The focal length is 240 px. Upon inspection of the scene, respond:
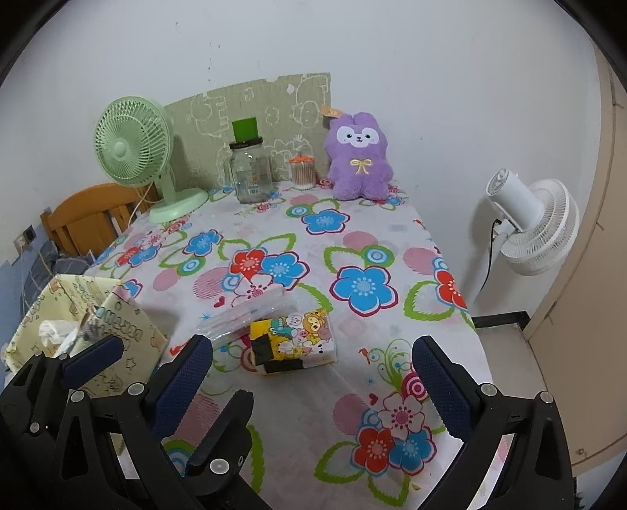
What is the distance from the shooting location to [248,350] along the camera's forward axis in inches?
9.05

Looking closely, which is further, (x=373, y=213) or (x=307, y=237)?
(x=373, y=213)

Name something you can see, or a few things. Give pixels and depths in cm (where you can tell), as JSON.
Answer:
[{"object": "flowered tablecloth", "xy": [314, 396], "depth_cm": 18.8}, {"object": "pale yellow fabric basket", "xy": [125, 334], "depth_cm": 17.1}, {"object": "clear plastic packet", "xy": [243, 314]}, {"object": "purple plush bunny", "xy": [359, 157], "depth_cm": 44.7}, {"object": "white floor fan", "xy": [537, 228]}, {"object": "white cloth", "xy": [53, 330]}]

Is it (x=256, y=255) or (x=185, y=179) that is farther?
(x=185, y=179)

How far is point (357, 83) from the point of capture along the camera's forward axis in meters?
0.44

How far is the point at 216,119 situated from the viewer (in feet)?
1.69

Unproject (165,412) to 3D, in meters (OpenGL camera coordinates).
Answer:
(-0.052, -0.051, -0.063)

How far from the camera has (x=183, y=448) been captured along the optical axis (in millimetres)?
144

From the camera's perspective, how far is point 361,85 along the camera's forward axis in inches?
17.52

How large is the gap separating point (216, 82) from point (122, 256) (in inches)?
18.90

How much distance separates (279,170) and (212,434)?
62.5 centimetres

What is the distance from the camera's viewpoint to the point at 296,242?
1.233 ft

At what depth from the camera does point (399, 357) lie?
21.0cm

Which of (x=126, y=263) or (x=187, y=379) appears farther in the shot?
(x=126, y=263)

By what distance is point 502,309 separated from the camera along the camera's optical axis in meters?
0.91

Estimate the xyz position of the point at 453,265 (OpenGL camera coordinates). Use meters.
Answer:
(0.504, 0.013, -0.753)

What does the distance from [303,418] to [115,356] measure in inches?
6.02

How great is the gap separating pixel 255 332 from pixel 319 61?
58.4 centimetres
